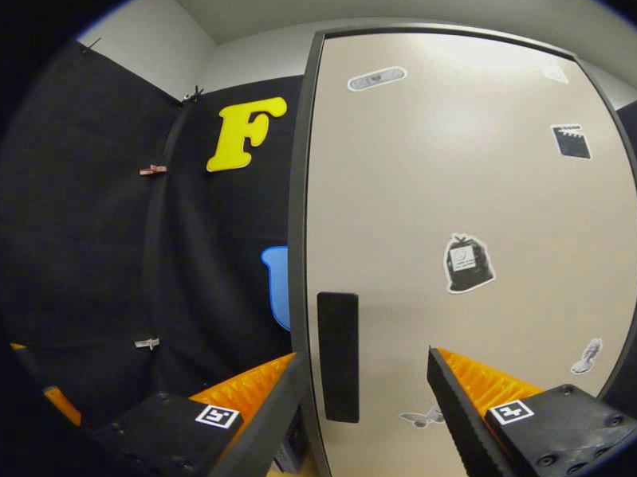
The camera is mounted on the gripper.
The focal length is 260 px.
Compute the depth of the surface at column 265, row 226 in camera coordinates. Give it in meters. 0.764m, roughly.
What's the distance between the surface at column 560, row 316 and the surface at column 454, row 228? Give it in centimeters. It's about 14.3cm.
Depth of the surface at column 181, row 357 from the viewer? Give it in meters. About 0.732m from the camera.
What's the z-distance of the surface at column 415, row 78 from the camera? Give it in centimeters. 19.9cm, roughly.
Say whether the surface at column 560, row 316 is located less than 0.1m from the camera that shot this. no
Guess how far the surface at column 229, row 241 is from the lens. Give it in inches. Somewhere near 29.8in.
